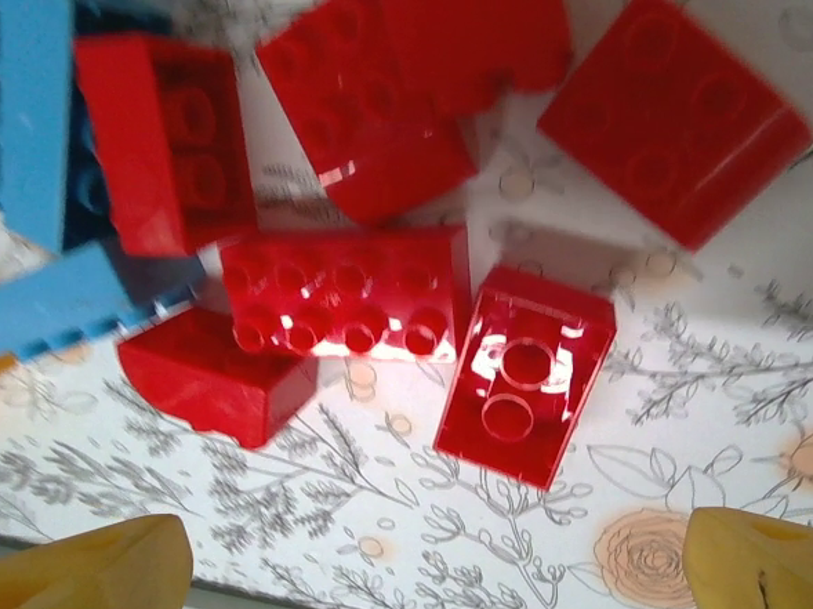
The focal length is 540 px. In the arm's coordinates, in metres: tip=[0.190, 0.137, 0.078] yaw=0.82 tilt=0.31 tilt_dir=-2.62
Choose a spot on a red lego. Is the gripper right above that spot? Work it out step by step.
Red lego: at (670, 120)
Spot straight below the gripper: (487, 415)
Error right in the image ~ 0.033 m
Error up in the image ~ 0.067 m
Image right, in the arm's axes = (cos(yaw), sin(yaw)) = (cos(0.82), sin(0.82)) = (0.682, 0.731)
Image up, in the arm's axes = (-sin(yaw), cos(yaw)) = (-0.731, 0.682)
Move = error right * image right + error up * image up = 0.033 * (0.682, 0.731) + 0.067 * (-0.731, 0.682) = (-0.026, 0.070) m
New position = tip + move = (0.190, 0.137) + (-0.026, 0.070) = (0.164, 0.207) m
Distance to move = sqrt((-0.026)**2 + 0.070**2) = 0.075 m
Lined up (within 0.02 m)? 0.075 >= 0.02, so no
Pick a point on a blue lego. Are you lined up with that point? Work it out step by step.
Blue lego: at (97, 289)
Spot straight below the gripper: (487, 415)
Error right in the image ~ -0.103 m
Error up in the image ~ 0.028 m
Image right, in the arm's axes = (cos(yaw), sin(yaw)) = (cos(0.82), sin(0.82)) = (0.682, 0.731)
Image up, in the arm's axes = (-sin(yaw), cos(yaw)) = (-0.731, 0.682)
Move = error right * image right + error up * image up = -0.103 * (0.682, 0.731) + 0.028 * (-0.731, 0.682) = (-0.091, -0.056) m
New position = tip + move = (0.190, 0.137) + (-0.091, -0.056) = (0.099, 0.081) m
Distance to move = sqrt((-0.091)**2 + (-0.056)**2) = 0.107 m
Lined up (within 0.02 m)? 0.107 >= 0.02, so no
